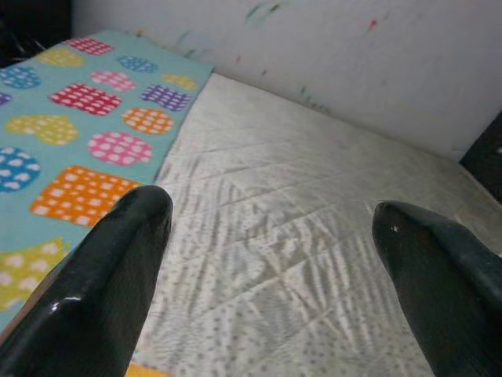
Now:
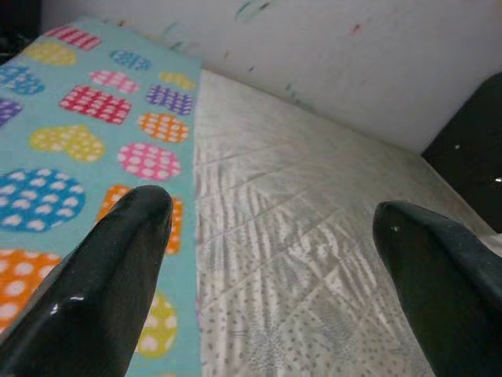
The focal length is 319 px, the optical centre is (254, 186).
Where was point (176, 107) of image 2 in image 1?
[169, 104]
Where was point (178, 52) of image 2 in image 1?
[191, 58]
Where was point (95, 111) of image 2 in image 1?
[82, 104]
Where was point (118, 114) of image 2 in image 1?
[104, 107]
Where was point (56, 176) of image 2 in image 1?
[18, 154]
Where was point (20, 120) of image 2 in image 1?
[5, 108]
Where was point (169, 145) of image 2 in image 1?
[147, 136]
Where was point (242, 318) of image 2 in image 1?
[164, 300]
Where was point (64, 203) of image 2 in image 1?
[15, 178]
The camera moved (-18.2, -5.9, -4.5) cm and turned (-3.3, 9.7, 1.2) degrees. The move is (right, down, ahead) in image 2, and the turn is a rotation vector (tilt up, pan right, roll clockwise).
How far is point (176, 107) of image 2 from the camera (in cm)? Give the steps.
Same point in image 1: (169, 104)
Lens distortion: small
With the camera's turn undone = (169, 104) rotated by (3.3, -9.7, -1.2) degrees = (104, 81)
Disparity in x = 104 − 176 = -72 px
Pixels from centre = 104 − 254 = -150 px
Depth = (focal length × move right − pixels from centre × move ahead) / disparity = (319 × (-18.2) − (-150) × (-4.5)) / (-72) = (-5805.8 − 675) / (-72) = -6480.8 / (-72) = 90.0 cm
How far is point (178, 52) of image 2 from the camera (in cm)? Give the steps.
Same point in image 1: (191, 58)
Lens distortion: small
With the camera's turn undone = (191, 58) rotated by (3.3, -9.7, -1.2) degrees = (127, 31)
Disparity in x = 127 − 178 = -51 px
Pixels from centre = 127 − 254 = -127 px
Depth = (focal length × move right − pixels from centre × move ahead) / disparity = (319 × (-18.2) − (-127) × (-4.5)) / (-51) = (-5805.8 − 571.5) / (-51) = -6377.3 / (-51) = 125.0 cm
